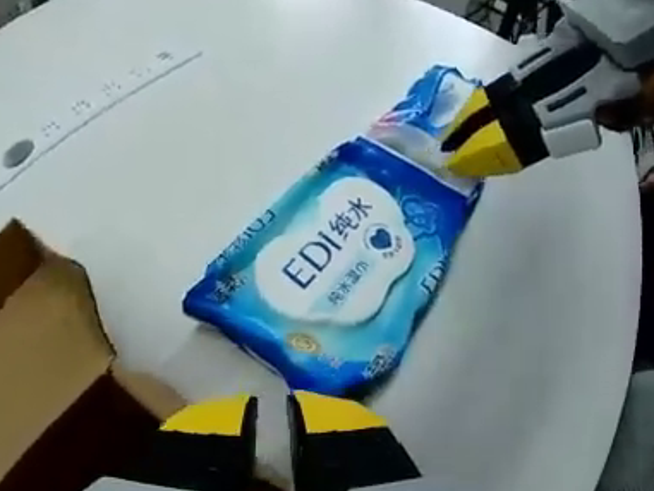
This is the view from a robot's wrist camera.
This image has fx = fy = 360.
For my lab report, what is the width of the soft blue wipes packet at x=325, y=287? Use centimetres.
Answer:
Approximately 11.0 cm
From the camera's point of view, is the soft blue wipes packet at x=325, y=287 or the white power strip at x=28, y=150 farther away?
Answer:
The white power strip
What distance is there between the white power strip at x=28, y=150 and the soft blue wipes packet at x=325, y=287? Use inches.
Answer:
Approximately 13.1 in
